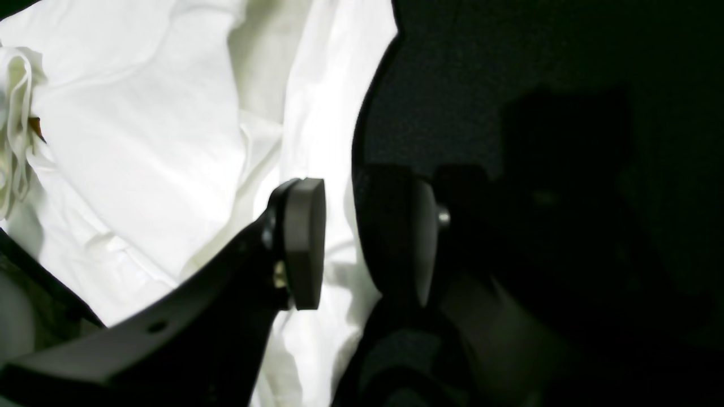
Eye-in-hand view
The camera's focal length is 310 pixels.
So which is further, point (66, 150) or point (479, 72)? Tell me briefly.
Comparing point (479, 72) and point (66, 150), the more distant object is point (66, 150).
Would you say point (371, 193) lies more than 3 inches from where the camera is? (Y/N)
Y
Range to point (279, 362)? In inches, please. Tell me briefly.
Relative to the camera, point (279, 362) sits at a depth of 6.5 inches.
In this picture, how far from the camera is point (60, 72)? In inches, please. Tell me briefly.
Point (60, 72) appears at a camera distance of 8.6 inches.
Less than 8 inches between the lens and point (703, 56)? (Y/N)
Y
